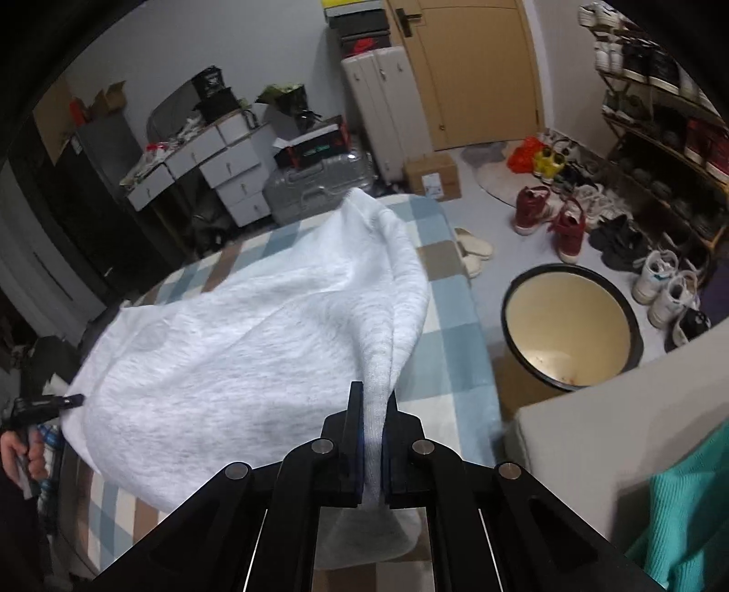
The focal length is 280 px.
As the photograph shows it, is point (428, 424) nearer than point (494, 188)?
Yes

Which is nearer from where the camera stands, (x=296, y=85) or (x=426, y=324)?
(x=426, y=324)

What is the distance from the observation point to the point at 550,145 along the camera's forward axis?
41.70 inches

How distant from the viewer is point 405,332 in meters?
0.147

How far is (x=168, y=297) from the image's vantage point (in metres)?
0.440

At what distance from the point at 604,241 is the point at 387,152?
949 millimetres

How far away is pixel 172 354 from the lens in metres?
0.211

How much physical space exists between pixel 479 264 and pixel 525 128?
4.506 feet

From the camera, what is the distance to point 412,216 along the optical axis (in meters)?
0.353

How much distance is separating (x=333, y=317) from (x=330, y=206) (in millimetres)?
1011

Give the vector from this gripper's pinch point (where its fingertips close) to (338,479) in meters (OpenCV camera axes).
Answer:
(-0.010, 0.008, -0.063)

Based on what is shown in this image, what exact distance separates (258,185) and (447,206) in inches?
35.92

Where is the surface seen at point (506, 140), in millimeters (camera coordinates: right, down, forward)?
(875, -1127, 1409)

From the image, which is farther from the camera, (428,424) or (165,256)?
(165,256)

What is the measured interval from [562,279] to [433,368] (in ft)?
1.232

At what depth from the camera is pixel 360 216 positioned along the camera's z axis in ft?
0.742

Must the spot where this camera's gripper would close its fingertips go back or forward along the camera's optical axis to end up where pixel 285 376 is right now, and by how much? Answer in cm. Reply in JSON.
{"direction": "forward", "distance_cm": 4.6}

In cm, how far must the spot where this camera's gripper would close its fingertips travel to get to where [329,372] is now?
4.6

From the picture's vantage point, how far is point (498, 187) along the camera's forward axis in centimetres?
106.7

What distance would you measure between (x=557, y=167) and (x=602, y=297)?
944mm

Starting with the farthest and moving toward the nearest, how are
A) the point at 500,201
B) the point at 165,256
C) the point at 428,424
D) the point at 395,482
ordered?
the point at 165,256 > the point at 500,201 > the point at 428,424 > the point at 395,482

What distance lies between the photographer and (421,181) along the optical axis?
104.2cm

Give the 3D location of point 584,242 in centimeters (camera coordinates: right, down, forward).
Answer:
(72.8, -25.0, 73.6)

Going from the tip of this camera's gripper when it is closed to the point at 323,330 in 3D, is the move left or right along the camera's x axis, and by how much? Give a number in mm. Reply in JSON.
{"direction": "left", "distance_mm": 33}

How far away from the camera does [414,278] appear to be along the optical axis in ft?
0.565

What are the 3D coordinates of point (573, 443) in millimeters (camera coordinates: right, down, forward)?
(103, 66, 105)

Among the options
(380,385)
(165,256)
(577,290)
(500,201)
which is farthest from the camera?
(165,256)
